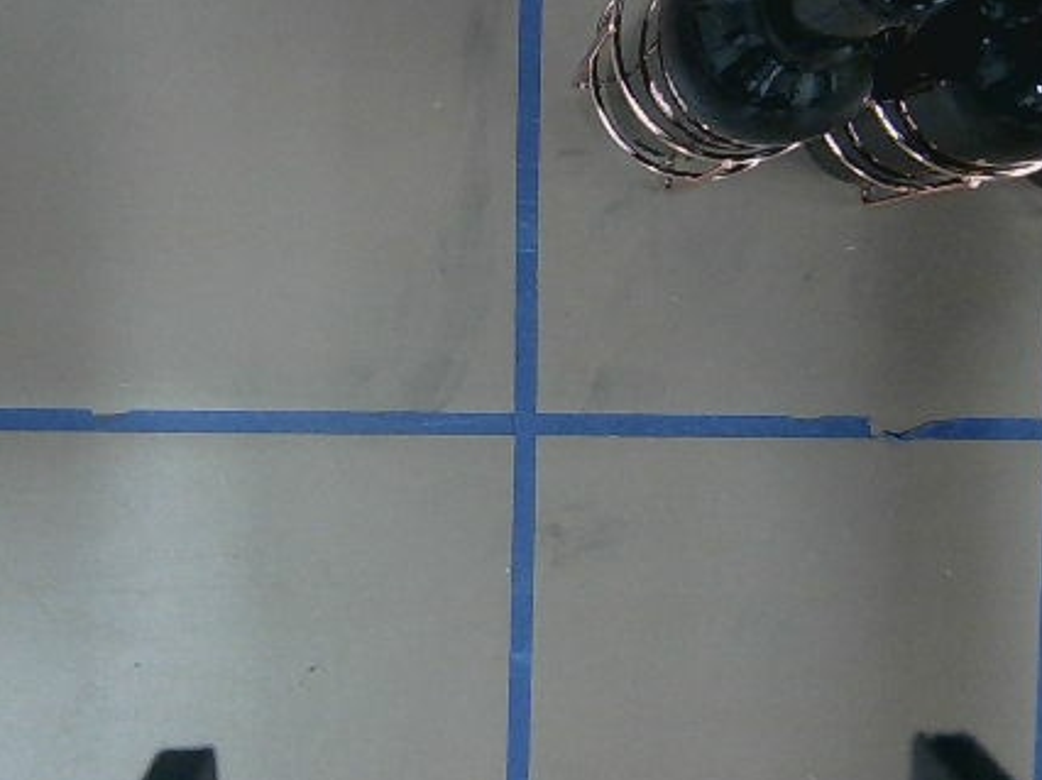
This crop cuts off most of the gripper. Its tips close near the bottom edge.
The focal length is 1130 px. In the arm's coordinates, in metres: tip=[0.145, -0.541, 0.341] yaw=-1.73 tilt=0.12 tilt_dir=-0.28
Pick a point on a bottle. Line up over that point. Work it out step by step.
Bottle: at (1018, 77)
Where the gripper would land: (493, 498)
Gap right in the picture ≈ 0.152 m
Gap up in the picture ≈ 0.140 m
Picture right, in the arm's axes = (cos(yaw), sin(yaw)) = (cos(-1.73), sin(-1.73)) = (-0.159, -0.987)
Picture up, in the arm's axes = (-sin(yaw), cos(yaw)) = (0.987, -0.159)
Move = gap right · picture right + gap up · picture up = 0.152 · (-0.159, -0.987) + 0.140 · (0.987, -0.159) = (0.114, -0.172) m
Goal = tip + move = (0.145, -0.541) + (0.114, -0.172) = (0.259, -0.713) m
Length of the move = √(0.114² + (-0.172)²) = 0.206 m
Lined up already (within 0.02 m)? 0.206 ≥ 0.02, so no
